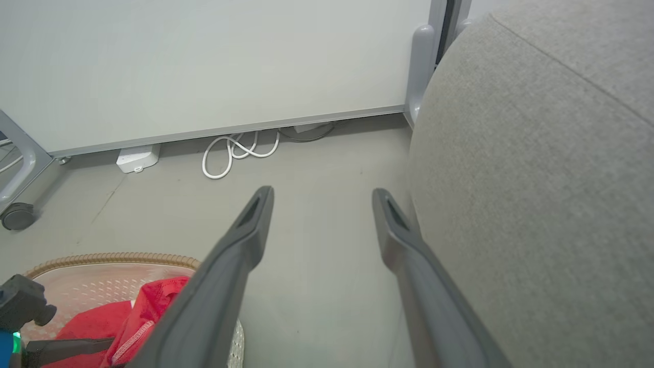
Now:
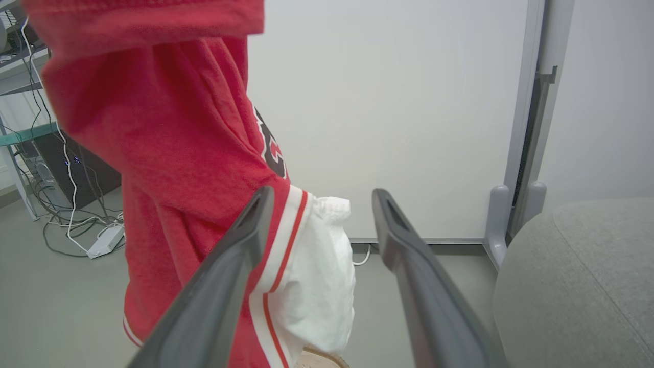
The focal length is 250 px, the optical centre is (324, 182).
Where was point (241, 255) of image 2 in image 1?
on the gripper
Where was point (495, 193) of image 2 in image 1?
[418, 37]
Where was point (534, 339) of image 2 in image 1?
[454, 193]
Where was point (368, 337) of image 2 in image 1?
[270, 231]
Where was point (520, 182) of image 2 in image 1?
[448, 22]
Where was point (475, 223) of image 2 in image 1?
[394, 85]
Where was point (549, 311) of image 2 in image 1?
[479, 143]
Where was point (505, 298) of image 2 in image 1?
[419, 153]
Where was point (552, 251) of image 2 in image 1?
[488, 53]
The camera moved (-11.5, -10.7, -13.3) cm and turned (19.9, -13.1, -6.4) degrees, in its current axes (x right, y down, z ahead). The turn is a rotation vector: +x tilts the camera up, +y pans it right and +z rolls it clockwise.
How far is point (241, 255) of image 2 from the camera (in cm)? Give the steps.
Match in image 1: it moves with the camera, so can't triangulate
Estimated depth ≈ 7.5 cm
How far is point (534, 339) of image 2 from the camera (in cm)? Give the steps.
Match in image 1: (454, 193)
Lens distortion: too large to triangulate
Estimated depth ≈ 29.4 cm
